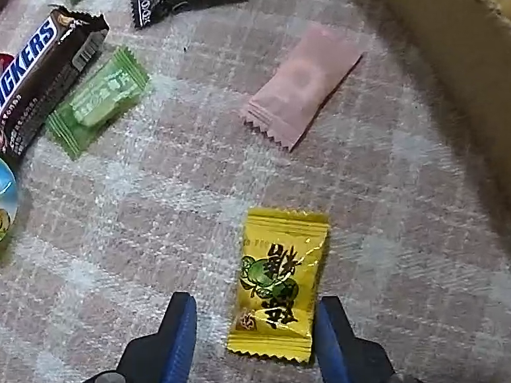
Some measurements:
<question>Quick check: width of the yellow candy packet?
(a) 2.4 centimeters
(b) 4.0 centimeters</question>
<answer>a</answer>
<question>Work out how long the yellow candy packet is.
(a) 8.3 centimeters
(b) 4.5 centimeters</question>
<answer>b</answer>
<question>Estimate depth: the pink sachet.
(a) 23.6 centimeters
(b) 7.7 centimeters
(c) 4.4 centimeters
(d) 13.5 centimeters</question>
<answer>d</answer>
